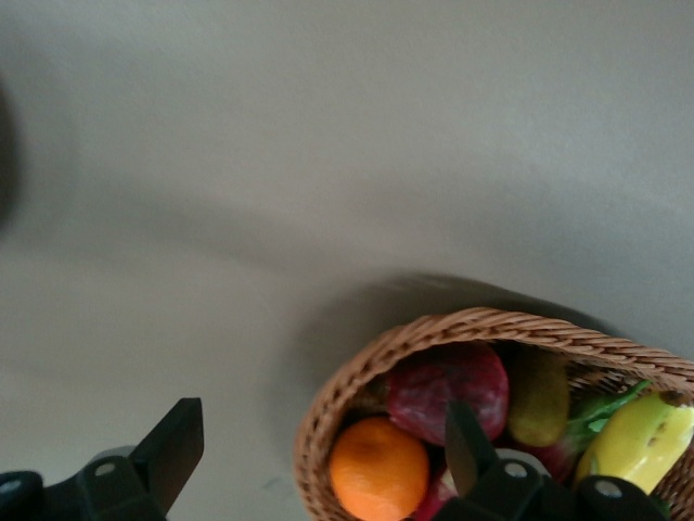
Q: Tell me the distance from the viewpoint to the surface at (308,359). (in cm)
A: That's 33.9 cm.
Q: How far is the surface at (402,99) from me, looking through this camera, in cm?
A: That's 27.2 cm.
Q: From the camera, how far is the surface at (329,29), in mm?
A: Close to 257 mm.
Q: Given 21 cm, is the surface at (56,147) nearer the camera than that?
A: No
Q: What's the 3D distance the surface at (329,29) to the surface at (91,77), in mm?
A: Somewhere around 153 mm.
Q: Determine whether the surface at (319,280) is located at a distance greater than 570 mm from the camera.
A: No
